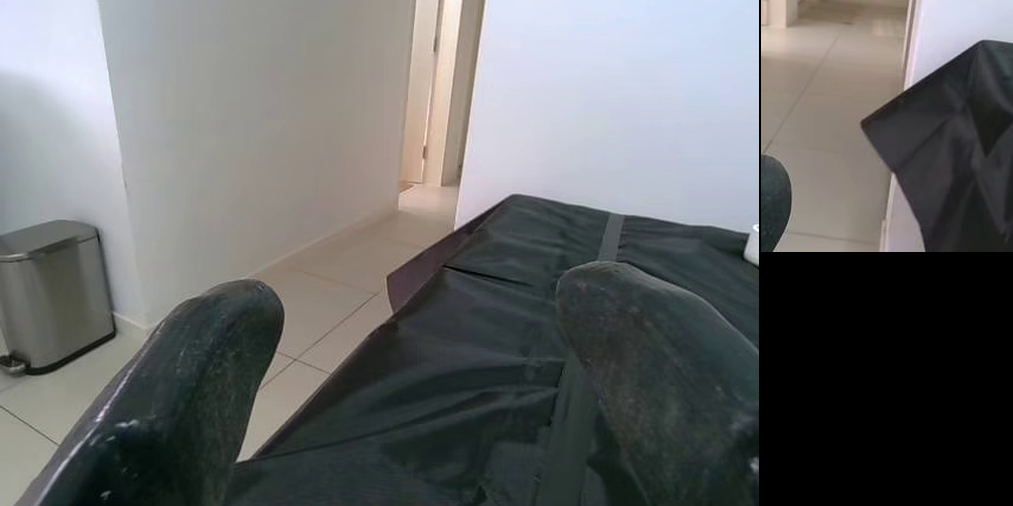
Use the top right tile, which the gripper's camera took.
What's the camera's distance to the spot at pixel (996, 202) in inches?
19.8 in
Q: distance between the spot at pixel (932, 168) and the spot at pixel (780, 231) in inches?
24.6 in
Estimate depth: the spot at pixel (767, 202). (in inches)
3.3 in
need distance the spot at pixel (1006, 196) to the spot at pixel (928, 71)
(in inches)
17.0 in
